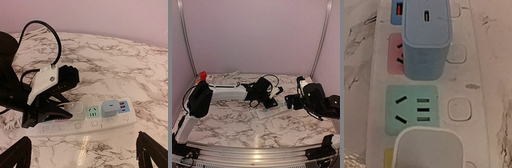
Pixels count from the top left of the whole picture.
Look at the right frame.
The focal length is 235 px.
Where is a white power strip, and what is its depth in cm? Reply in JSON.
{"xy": [477, 71], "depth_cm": 16.3}
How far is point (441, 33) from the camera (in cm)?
12.5
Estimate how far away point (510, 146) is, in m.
0.17
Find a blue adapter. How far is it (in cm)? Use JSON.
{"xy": [427, 34], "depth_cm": 12.4}
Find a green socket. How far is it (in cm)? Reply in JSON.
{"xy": [412, 110], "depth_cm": 14.9}
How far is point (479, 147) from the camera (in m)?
0.14
